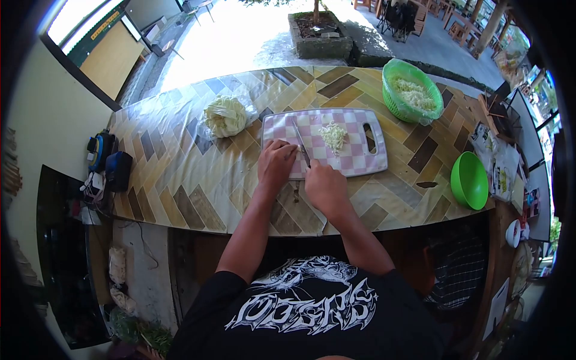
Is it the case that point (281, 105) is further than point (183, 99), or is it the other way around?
point (183, 99)

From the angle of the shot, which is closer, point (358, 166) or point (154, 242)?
point (358, 166)

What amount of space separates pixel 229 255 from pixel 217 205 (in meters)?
0.166

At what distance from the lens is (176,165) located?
550mm

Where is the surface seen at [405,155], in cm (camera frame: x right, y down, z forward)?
(37.0, -6.1, 48.6)

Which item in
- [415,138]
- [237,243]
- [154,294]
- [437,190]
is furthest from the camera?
[154,294]

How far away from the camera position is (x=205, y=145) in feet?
1.833

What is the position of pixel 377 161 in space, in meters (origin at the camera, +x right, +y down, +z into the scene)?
(0.256, -0.039, 0.474)

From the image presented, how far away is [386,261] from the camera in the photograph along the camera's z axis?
1.115 ft

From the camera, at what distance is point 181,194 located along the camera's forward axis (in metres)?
0.515

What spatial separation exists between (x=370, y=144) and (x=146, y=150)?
0.831 m

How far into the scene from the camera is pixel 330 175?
36.9 centimetres

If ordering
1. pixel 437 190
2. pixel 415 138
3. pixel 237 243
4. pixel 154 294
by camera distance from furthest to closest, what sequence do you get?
pixel 154 294 > pixel 415 138 > pixel 437 190 > pixel 237 243

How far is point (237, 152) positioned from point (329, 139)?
27.0 centimetres

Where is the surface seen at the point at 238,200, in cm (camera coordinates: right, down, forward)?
(-13.0, 7.1, 49.3)

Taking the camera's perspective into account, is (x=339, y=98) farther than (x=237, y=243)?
Yes

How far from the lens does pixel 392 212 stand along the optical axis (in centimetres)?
44.3

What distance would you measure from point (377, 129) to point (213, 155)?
0.509 metres

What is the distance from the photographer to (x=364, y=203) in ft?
1.503

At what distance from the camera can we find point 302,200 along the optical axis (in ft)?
1.572

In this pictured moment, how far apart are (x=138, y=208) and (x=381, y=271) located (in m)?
0.792

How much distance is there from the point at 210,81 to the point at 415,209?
0.874m

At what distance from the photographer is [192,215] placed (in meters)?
0.491
